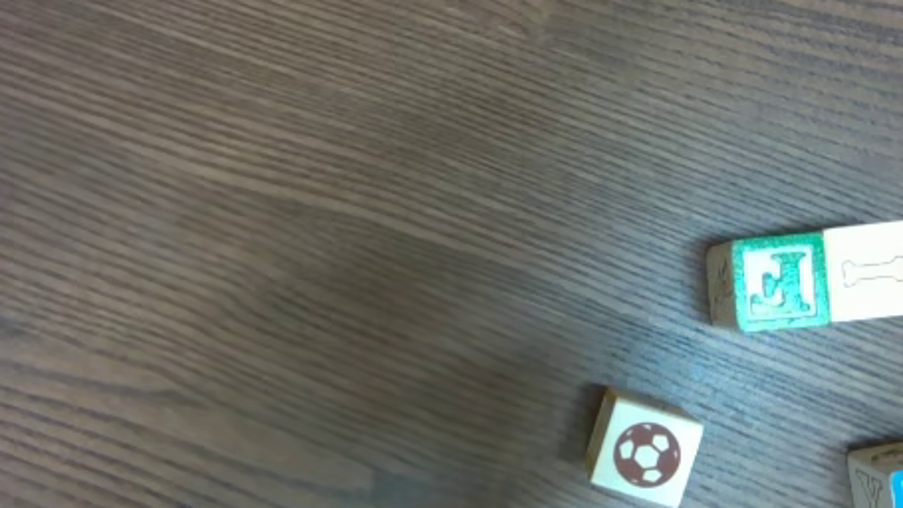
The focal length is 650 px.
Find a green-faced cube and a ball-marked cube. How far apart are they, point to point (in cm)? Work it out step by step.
Green-faced cube: at (767, 270), depth ~ 20.9 cm
Ball-marked cube: at (644, 447), depth ~ 21.1 cm
Difference across the image ~ 7.0 cm
Depth difference = 21.1 - 20.9 = 0.2 cm
Straight-line distance = sqrt(difference across the image**2 + depth difference**2) = sqrt(7.0**2 + 0.2**2) = 7.0 cm
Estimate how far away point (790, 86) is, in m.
0.238
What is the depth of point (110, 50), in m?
0.241
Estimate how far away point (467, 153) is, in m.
0.240
